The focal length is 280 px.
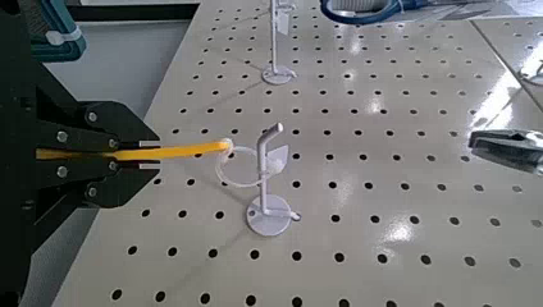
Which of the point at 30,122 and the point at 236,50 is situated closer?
the point at 30,122

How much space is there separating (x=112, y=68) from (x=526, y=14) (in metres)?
0.47

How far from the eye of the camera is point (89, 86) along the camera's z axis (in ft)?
1.23

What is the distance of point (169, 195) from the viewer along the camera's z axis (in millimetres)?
222

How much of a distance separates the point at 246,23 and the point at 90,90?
0.23m

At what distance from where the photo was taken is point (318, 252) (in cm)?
19.0

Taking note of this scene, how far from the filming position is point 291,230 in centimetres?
20.0

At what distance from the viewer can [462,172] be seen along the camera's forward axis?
227mm

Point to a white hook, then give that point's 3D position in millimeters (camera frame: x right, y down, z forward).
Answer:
(265, 211), at (-5, 41, 200)

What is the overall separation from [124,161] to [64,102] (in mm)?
37

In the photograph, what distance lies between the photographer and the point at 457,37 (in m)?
0.36

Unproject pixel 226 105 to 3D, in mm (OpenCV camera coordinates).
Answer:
(-48, -52, 288)

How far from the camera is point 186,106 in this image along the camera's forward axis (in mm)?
289

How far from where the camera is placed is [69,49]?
7.33 inches

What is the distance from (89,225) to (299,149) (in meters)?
0.20

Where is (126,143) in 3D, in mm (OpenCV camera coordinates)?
(-67, -5, 125)

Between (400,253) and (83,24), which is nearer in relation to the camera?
(400,253)

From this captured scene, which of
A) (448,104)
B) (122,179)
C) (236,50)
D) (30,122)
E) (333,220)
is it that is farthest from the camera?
(236,50)
